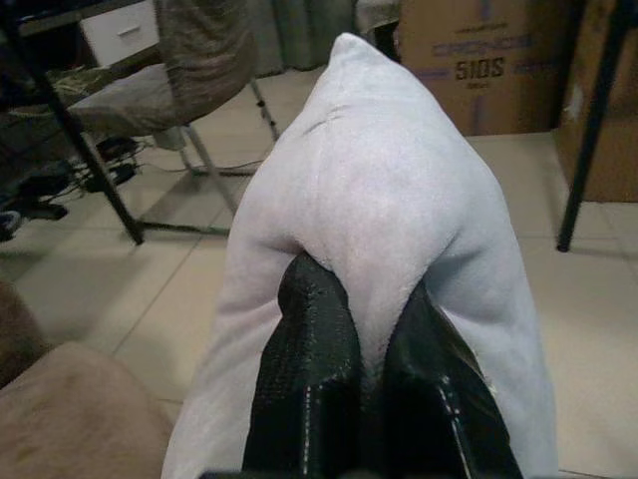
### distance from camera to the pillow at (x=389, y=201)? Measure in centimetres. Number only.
7.5

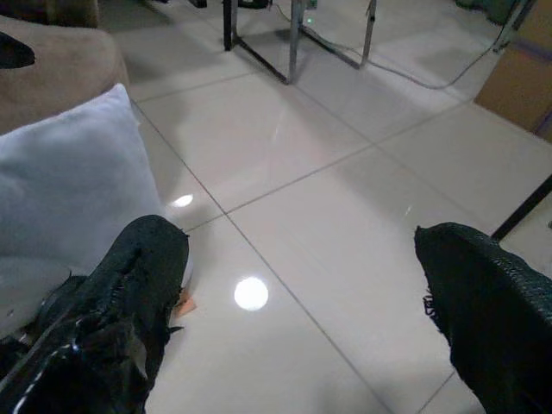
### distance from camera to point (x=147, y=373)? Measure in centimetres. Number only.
6.7

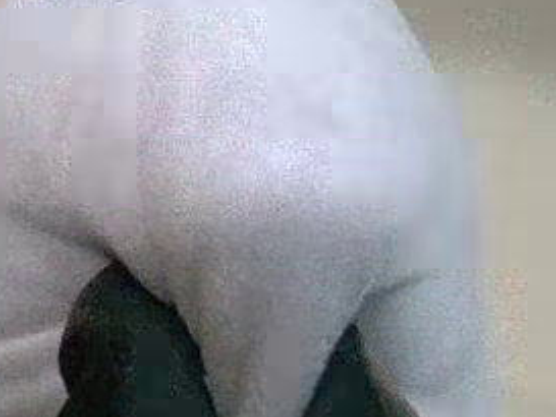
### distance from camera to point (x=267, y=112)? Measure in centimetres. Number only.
7.8

